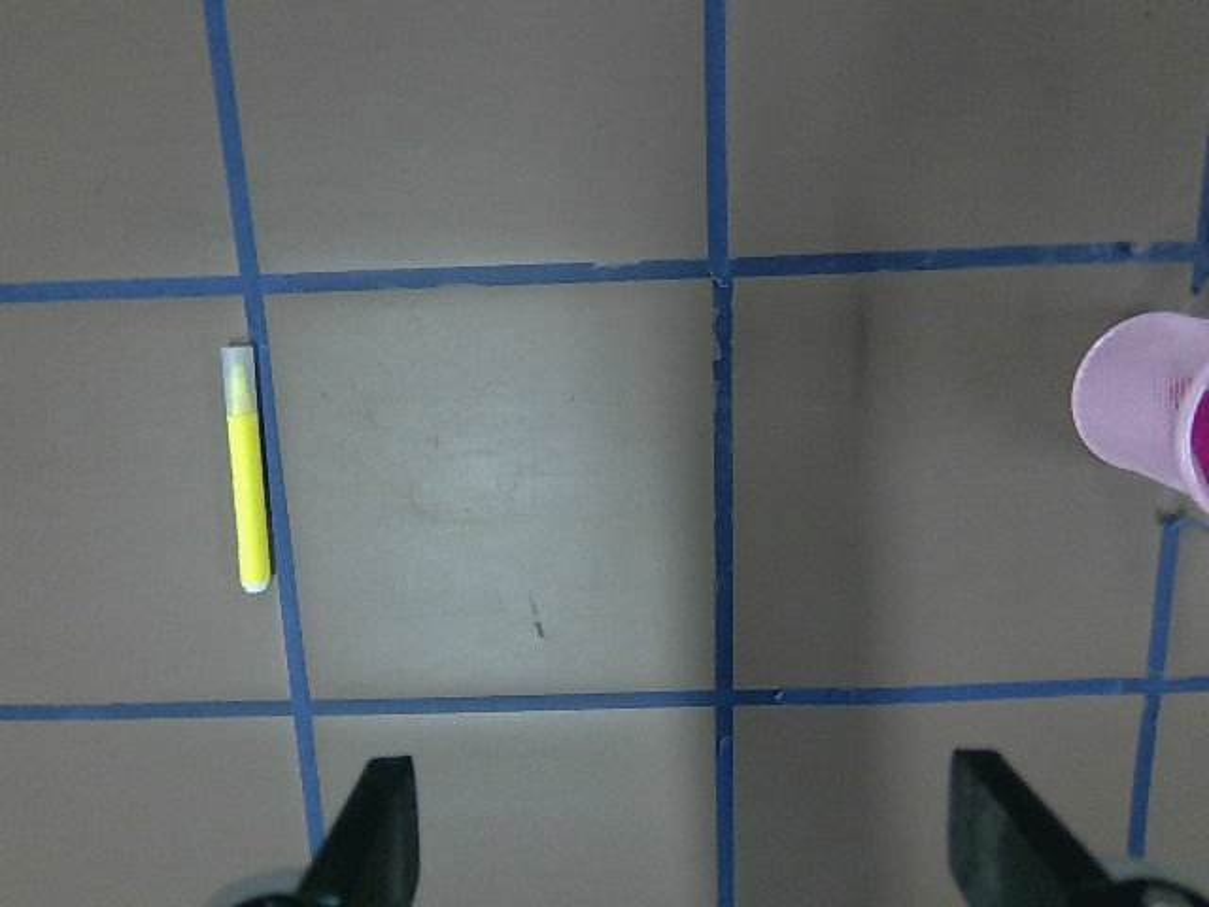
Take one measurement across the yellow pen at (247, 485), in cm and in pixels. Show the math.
Real span ≈ 13.3 cm
Edge pixels: (237, 346), (256, 593)
Span in the image = √((256 - 237)² + (593 - 346)²) = 248 px
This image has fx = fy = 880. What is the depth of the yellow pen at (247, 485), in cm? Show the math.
Depth = focal length × real span / span in the image = 880 × 13.3 / 248 = 47.2 cm
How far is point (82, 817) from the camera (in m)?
0.524
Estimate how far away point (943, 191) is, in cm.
43.6
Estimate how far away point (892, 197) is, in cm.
43.7
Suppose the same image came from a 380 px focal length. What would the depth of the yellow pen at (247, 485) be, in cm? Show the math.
Depth = focal length × real span / span in the image = 380 × 13.3 / 248 = 20.4 cm
